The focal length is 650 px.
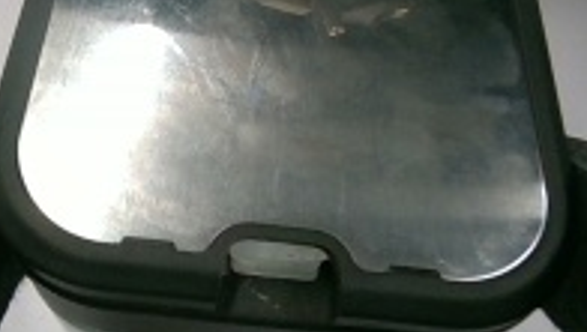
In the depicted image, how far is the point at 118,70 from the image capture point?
7.8cm

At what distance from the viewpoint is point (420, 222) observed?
0.08 metres

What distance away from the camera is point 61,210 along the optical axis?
0.07 m

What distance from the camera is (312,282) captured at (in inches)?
2.92

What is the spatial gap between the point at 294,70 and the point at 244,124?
10mm

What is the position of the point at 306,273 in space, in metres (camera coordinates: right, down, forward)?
(0.001, 0.012, 0.074)

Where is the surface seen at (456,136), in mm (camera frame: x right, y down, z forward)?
(19, -4, 82)

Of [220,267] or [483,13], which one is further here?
[483,13]

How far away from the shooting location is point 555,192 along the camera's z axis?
8.1cm

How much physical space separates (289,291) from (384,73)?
30 mm

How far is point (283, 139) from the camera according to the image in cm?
7.8

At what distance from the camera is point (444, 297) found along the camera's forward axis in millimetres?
73

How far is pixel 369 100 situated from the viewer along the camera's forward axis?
82 millimetres

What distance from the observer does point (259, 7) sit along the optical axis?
85mm

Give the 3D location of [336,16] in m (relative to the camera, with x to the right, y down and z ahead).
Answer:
(0.005, -0.020, 0.086)

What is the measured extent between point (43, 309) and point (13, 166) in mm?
92

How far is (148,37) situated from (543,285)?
0.06 m

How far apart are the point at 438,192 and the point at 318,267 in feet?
0.06
